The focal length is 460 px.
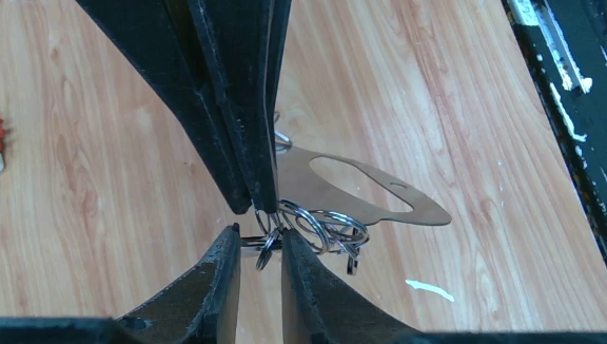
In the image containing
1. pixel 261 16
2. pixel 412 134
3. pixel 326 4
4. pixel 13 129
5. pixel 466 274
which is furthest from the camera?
pixel 13 129

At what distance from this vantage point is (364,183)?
344 millimetres

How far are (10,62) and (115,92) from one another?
124 millimetres

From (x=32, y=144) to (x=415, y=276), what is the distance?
35.0 centimetres

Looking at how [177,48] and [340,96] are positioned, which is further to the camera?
[340,96]

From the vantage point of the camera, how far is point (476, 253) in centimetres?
32.4

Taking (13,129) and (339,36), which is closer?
(339,36)

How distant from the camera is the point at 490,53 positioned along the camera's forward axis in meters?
0.345

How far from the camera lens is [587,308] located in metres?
0.308

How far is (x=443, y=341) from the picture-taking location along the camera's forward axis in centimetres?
3.5

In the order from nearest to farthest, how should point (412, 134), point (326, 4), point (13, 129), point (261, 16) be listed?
point (261, 16) → point (412, 134) → point (326, 4) → point (13, 129)

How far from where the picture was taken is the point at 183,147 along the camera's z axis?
37.3 centimetres

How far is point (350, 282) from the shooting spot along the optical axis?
33.5cm

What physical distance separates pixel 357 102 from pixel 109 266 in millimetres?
243

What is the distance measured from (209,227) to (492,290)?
21.1cm

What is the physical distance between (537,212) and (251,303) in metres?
0.213

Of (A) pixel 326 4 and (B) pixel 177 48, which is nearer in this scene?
(B) pixel 177 48

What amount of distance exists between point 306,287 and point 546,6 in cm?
33.5

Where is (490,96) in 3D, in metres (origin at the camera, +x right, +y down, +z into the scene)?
(0.133, -0.054, 0.340)

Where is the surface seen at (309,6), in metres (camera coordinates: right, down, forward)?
(0.004, -0.134, 0.374)

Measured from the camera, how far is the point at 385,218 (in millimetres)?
334

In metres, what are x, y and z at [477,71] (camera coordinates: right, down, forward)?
(0.126, -0.073, 0.344)

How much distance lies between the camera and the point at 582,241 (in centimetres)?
31.5
